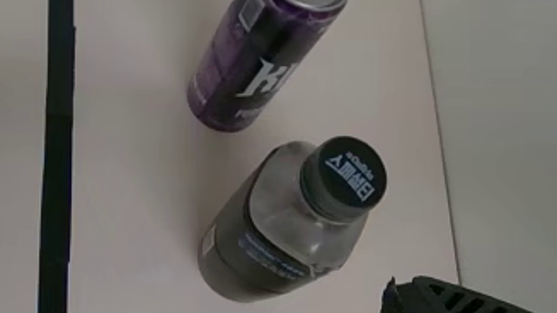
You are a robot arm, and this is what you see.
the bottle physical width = 3 inches
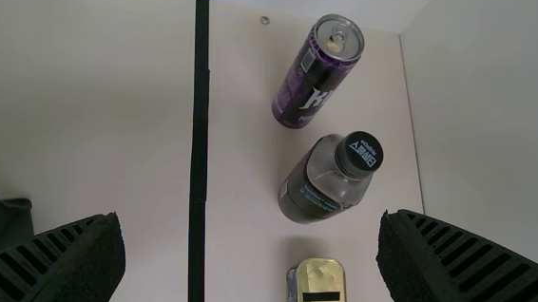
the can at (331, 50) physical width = 2 inches
